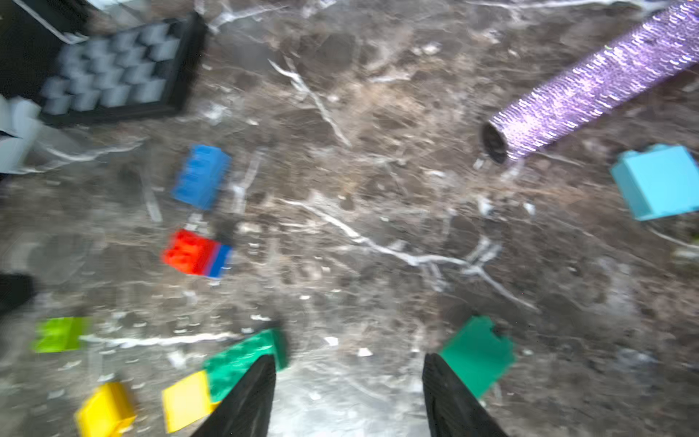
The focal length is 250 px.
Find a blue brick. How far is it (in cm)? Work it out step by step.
Pixel: (207, 164)
Endpoints: (189, 204), (214, 147)
Size in the image = sqrt((214 - 189)**2 + (204 - 147)**2) = 62 px
True size ~ 6.3 cm
Distance = focal length * true size / size in the image = 250 * 6.3 / 62 = 25.4 cm
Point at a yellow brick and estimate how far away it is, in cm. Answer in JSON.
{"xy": [188, 404], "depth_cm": 20.6}
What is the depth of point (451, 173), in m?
0.213
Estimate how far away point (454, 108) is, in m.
0.229
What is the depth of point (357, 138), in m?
0.249
